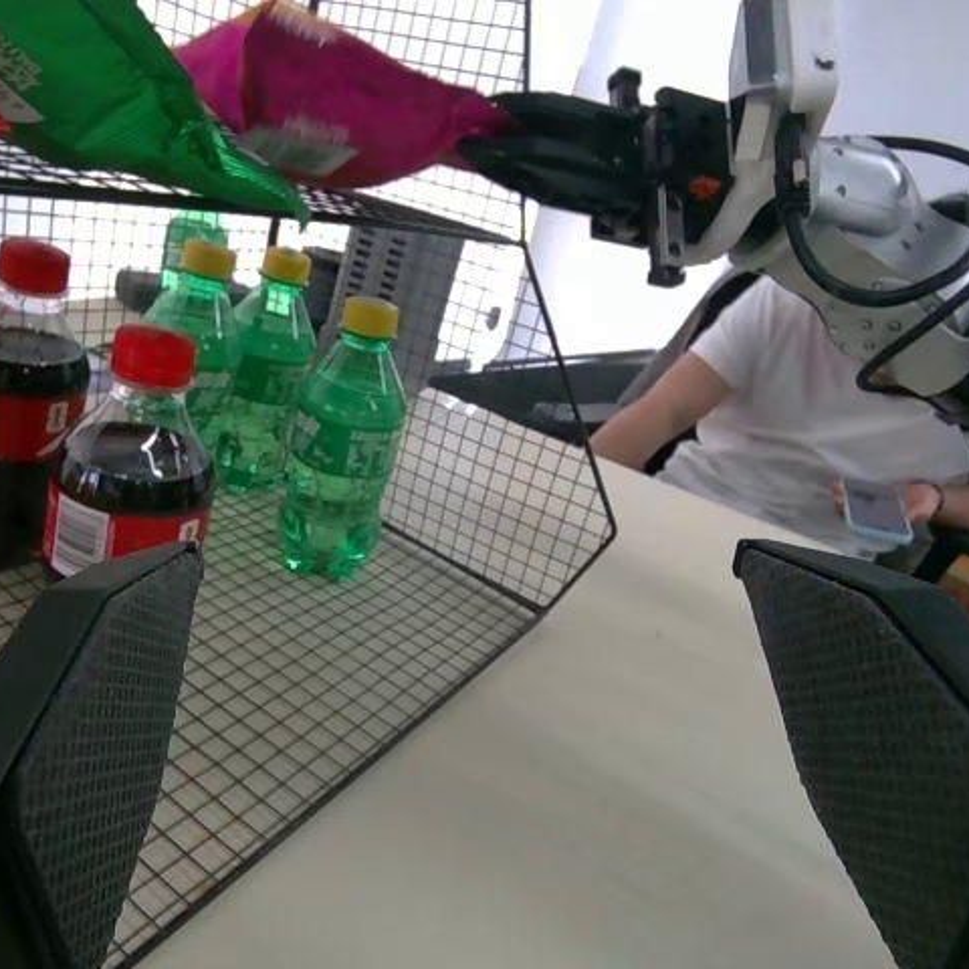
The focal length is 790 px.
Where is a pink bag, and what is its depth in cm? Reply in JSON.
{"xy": [324, 105], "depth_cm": 29.5}
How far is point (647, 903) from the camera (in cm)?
30.2
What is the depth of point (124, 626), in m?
0.08
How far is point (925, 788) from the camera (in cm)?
6.7
